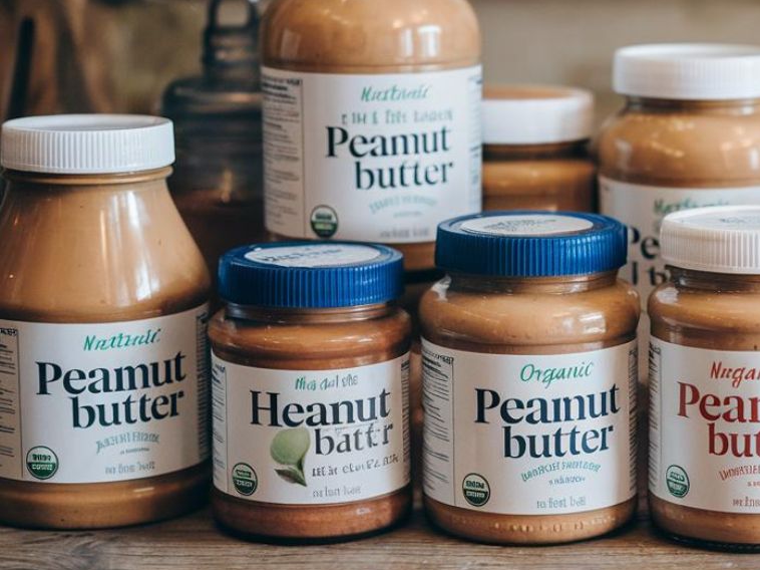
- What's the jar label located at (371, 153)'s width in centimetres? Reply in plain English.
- Best guess: 8.6 cm.
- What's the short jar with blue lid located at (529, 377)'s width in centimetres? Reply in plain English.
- Best guess: 7.9 cm.
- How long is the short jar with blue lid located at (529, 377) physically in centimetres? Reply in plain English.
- I'd say 12.4 cm.
